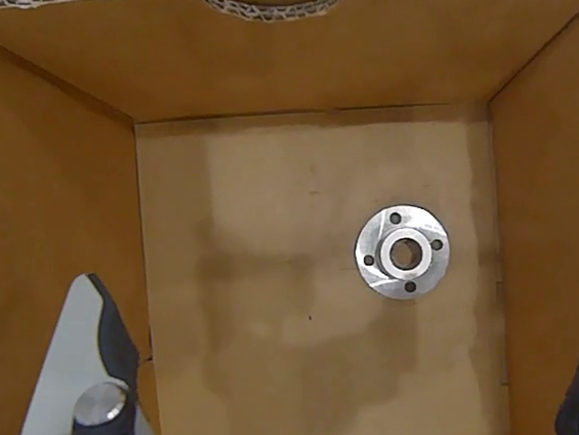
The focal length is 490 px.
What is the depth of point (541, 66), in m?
0.218
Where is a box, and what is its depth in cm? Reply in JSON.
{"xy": [187, 36], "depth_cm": 18.1}
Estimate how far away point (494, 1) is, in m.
0.168
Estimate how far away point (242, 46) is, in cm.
19.5
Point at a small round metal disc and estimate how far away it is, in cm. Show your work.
Location: (401, 250)
Edges: (355, 251), (449, 251)
Apparent span = 449 − 355 = 94 px
True span ≈ 5.6 cm
Distance from the camera = focal length × true span / apparent span = 490 × 5.6 / 94 = 29.2 cm
